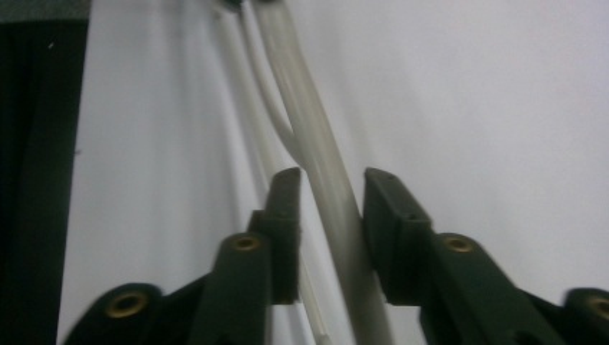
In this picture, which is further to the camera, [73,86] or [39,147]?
[73,86]

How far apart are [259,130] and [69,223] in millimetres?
126

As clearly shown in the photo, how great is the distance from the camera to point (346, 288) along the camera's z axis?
0.086 meters

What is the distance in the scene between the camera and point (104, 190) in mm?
189

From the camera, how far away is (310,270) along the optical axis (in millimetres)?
187

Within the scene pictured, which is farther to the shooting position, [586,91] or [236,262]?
[586,91]

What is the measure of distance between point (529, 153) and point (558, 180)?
28 mm

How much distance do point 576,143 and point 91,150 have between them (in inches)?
13.99

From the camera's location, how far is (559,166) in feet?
0.774

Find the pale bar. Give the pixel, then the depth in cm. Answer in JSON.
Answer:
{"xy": [323, 180], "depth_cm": 9.1}

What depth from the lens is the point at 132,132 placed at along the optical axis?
205mm

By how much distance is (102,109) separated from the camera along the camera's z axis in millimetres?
208

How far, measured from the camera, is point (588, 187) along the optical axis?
0.231m

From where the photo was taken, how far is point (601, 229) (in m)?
0.219

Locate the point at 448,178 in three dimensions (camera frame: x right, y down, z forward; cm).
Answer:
(10.2, 0.5, 22.0)

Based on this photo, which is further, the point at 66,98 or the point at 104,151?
the point at 66,98

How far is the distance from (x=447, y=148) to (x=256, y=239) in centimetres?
20.0

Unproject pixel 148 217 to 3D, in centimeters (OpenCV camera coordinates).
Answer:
(-9.3, 2.7, 18.6)
